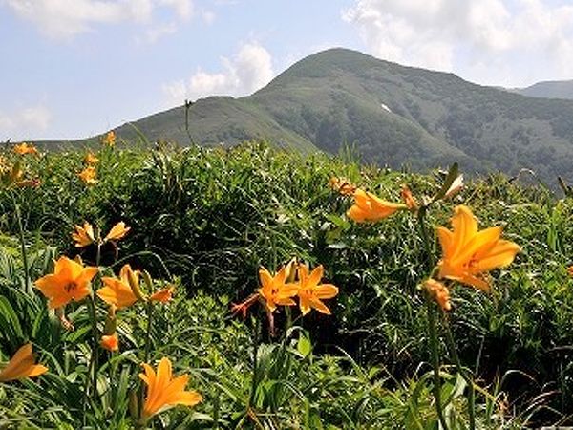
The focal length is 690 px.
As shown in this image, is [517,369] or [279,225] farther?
[279,225]

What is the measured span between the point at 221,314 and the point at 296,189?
1.62 meters

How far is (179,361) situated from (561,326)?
1865 millimetres

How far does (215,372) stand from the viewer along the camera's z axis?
2.39 m

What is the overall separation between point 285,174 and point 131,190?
106 centimetres

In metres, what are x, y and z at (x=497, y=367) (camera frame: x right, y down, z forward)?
(1.00, 0.73, 3.26)

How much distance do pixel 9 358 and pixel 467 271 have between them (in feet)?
6.15

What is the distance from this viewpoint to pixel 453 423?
6.43ft

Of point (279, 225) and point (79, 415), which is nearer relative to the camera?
point (79, 415)

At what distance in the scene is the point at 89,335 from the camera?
2636 millimetres

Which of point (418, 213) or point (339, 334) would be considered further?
point (339, 334)

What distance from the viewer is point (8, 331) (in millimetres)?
2504

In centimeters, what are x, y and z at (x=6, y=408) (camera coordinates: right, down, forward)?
(-80, 55, 197)

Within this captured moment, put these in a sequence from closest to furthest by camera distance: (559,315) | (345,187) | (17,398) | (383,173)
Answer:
(17,398), (559,315), (345,187), (383,173)

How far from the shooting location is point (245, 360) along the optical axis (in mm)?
2838

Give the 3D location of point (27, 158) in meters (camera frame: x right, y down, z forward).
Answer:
(-2.33, -0.51, 6.19)

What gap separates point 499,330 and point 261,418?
5.25 ft

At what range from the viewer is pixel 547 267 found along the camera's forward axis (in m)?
3.63

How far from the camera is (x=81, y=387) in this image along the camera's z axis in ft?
7.24

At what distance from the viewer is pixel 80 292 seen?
1663 millimetres

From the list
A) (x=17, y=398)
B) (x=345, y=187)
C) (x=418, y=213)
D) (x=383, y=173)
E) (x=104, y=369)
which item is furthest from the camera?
(x=383, y=173)

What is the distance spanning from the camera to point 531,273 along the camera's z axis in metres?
3.52

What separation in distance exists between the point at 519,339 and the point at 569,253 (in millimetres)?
833
